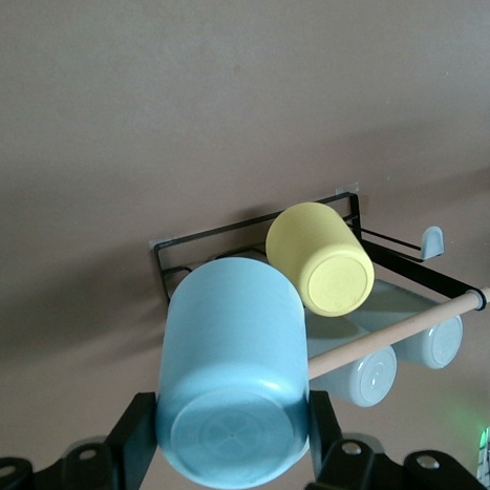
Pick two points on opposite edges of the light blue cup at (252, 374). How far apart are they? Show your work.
Actual size ≈ 5.4 cm
Edges: (161, 374), (306, 374)
Size in pixels = 306 - 161 = 145 px
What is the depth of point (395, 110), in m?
0.46
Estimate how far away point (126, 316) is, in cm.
39.9
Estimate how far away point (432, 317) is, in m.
0.32
